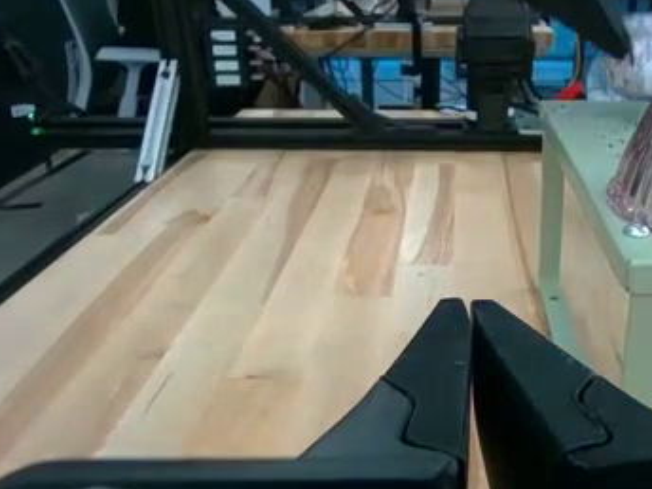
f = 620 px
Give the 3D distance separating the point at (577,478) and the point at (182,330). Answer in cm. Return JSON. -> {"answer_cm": 38.8}
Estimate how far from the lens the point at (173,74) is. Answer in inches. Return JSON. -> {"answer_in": 28.9}
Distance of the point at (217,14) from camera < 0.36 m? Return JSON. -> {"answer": false}
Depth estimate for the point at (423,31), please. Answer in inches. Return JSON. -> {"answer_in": 65.0}
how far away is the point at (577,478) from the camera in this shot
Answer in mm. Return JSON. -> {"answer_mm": 54}
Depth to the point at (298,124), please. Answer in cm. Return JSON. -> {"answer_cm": 78.9}
